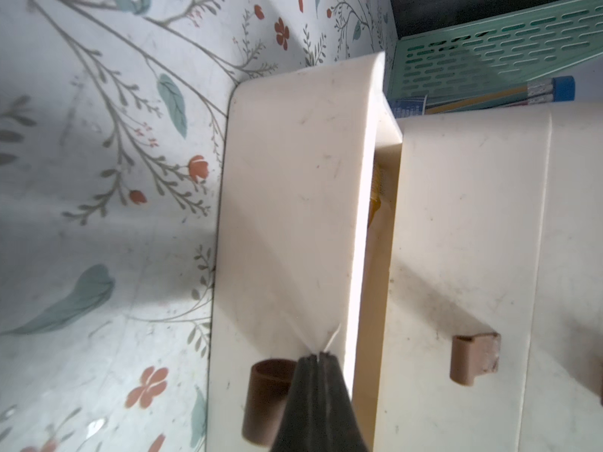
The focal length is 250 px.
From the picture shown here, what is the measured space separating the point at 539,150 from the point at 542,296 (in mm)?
73

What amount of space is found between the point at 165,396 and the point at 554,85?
0.386m

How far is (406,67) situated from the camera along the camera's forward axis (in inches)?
16.09

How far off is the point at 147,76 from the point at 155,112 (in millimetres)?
12

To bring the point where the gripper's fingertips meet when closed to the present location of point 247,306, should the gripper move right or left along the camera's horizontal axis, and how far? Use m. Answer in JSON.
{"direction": "left", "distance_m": 0.031}

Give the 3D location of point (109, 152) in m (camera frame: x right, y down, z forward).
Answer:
(-0.068, -0.025, 0.094)

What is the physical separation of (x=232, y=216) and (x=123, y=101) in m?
0.060

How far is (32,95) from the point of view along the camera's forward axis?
7.7cm

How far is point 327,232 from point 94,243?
0.084m

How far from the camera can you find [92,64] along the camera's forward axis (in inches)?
3.45

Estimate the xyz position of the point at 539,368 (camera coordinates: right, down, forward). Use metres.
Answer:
(0.125, 0.070, 0.126)

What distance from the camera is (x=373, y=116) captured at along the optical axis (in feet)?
0.334

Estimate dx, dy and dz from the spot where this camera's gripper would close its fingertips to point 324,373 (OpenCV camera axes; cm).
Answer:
(0.2, -0.6, -1.4)

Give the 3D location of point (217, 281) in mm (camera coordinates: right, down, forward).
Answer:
(-44, 27, 136)

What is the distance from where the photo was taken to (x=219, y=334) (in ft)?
0.442

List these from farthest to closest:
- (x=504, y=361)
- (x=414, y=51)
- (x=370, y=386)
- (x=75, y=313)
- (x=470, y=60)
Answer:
(x=414, y=51), (x=470, y=60), (x=370, y=386), (x=504, y=361), (x=75, y=313)

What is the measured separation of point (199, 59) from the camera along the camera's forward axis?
12.0 cm

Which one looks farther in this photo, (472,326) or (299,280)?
(472,326)

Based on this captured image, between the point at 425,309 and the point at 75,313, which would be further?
the point at 425,309

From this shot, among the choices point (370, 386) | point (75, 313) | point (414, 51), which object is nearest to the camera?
point (75, 313)

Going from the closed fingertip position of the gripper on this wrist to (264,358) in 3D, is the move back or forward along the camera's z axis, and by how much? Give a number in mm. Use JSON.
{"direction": "forward", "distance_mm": 25}

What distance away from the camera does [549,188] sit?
0.414 ft

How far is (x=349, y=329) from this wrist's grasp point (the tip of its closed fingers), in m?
0.019

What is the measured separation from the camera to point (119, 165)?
0.318 ft

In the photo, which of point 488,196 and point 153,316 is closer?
point 153,316

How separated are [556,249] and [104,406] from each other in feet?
0.704

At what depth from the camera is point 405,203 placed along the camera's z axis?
16.3cm
